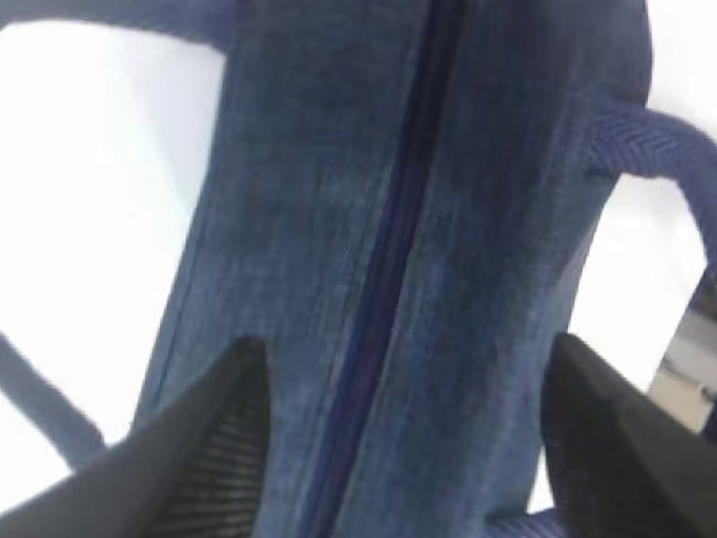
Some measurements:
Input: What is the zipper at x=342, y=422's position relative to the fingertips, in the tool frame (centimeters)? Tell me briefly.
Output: Move 1.6cm to the left, 4.6cm down and 4.6cm forward.
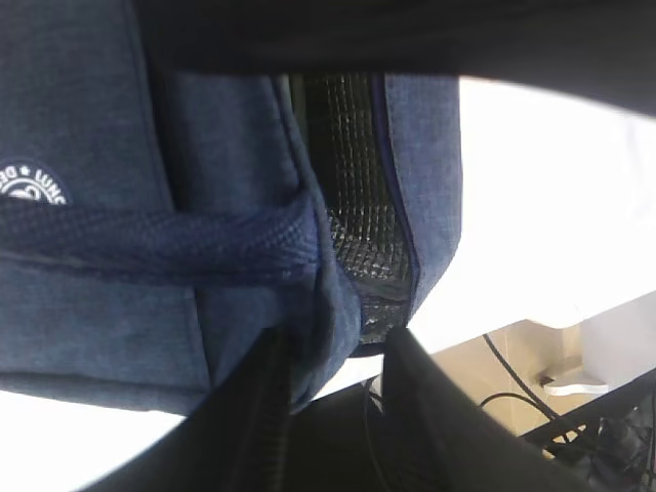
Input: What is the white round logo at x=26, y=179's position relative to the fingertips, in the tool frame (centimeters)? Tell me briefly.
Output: Move 10.2cm to the left, 2.8cm up and 6.1cm forward.
